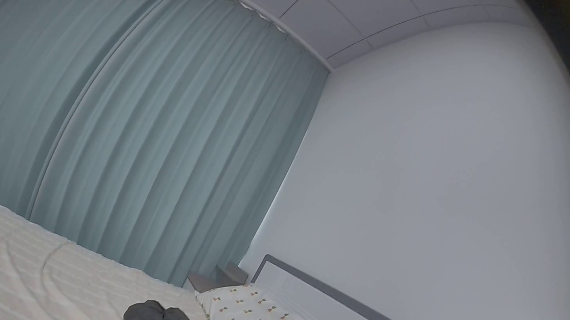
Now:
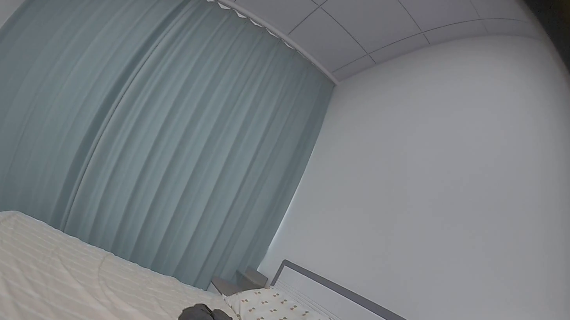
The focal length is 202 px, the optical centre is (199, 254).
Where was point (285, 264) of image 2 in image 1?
[267, 259]
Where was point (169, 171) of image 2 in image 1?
[142, 155]
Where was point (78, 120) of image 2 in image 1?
[49, 102]
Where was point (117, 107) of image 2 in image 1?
[89, 88]
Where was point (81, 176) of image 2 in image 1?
[49, 160]
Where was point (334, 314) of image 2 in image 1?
[318, 318]
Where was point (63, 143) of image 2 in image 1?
[32, 126]
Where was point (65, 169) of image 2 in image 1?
[33, 153]
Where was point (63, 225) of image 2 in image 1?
[29, 212]
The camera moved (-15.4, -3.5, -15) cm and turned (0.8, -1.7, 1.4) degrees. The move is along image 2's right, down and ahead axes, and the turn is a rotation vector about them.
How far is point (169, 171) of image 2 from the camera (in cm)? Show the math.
Same point in image 1: (142, 155)
Lens distortion: too large to triangulate
Depth by eye ≈ 149.1 cm
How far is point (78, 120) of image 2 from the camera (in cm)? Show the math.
Same point in image 1: (49, 102)
Lens distortion: too large to triangulate
Depth by eye ≈ 121.1 cm
